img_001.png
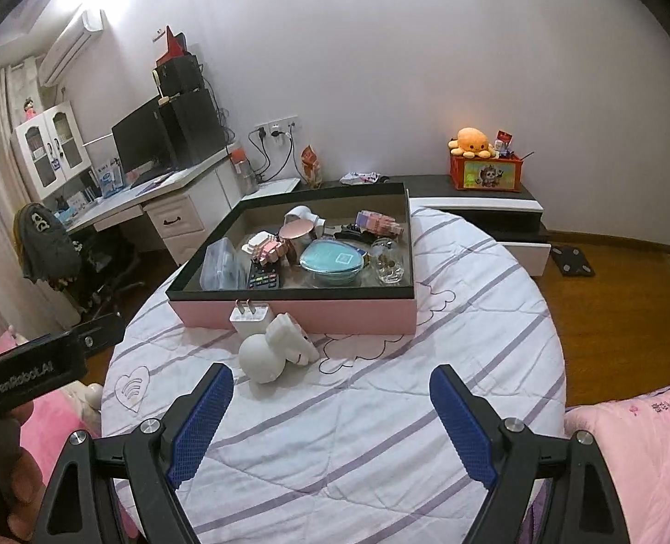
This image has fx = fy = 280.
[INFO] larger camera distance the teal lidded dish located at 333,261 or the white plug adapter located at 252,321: The teal lidded dish.
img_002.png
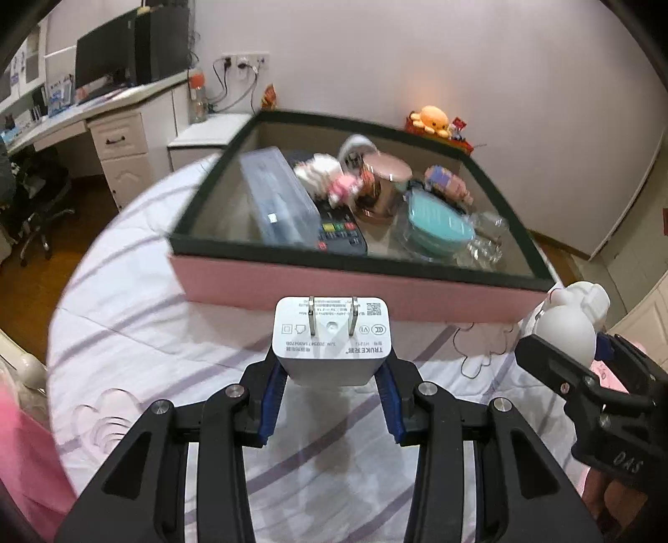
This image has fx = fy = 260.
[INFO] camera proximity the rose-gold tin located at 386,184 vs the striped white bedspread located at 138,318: The striped white bedspread.
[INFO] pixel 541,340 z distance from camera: 93 mm.
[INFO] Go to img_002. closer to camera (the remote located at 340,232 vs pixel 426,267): Pixel 426,267.
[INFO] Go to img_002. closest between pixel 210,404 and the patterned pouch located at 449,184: Pixel 210,404.
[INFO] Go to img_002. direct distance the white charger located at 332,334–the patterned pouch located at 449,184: 242 mm.
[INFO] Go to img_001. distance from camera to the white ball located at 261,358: 229 mm.
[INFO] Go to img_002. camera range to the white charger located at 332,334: 83 mm.
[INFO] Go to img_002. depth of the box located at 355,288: 143 mm.
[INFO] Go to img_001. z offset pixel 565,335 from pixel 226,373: 789 mm.
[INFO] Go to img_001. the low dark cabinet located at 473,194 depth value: 1115 mm.
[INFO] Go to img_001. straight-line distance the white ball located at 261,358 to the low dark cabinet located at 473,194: 1189 mm.
